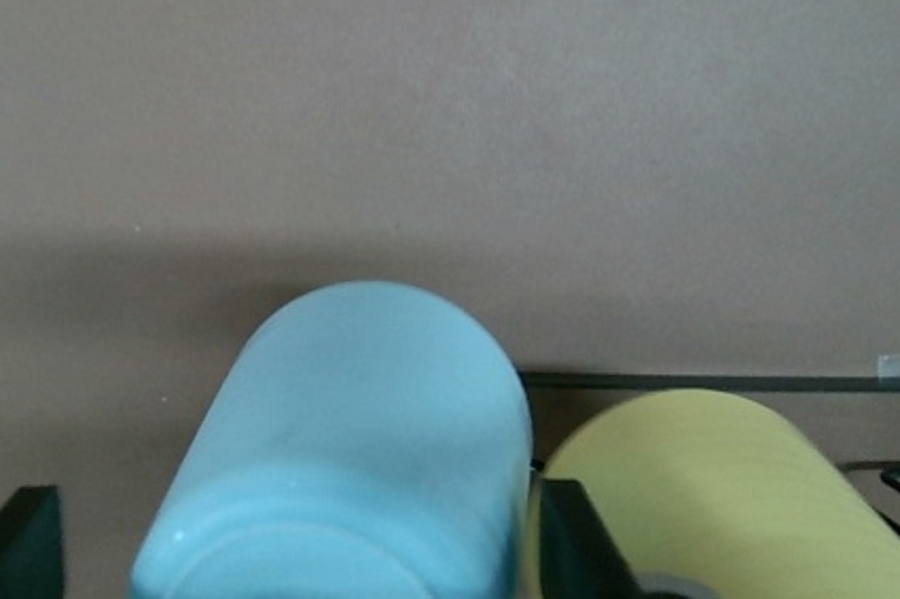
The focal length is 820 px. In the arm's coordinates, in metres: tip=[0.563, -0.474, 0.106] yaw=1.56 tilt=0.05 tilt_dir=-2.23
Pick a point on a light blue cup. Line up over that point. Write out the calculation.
Light blue cup: at (333, 545)
Going straight down, the gripper lands at: (304, 499)
Offset right in the picture ≈ 0.008 m
Offset up in the picture ≈ 0.008 m (measured in the arm's xy plane; from this camera angle, the point appears below the landing spot)
Picture right, in the arm's axes = (cos(yaw), sin(yaw)) = (cos(1.56), sin(1.56)) = (0.011, 1.000)
Picture up, in the arm's axes = (-sin(yaw), cos(yaw)) = (-1.000, 0.011)
Move = offset right × picture right + offset up × picture up = 0.008 × (0.011, 1.000) + 0.008 × (-1.000, 0.011) = (-0.008, 0.008) m
Goal = tip + move = (0.563, -0.474) + (-0.008, 0.008) = (0.555, -0.466) m
Distance to move = √((-0.008)² + 0.008²) = 0.011 m
Lined up to begin with (within 0.02 m)? 0.011 < 0.02, so yes
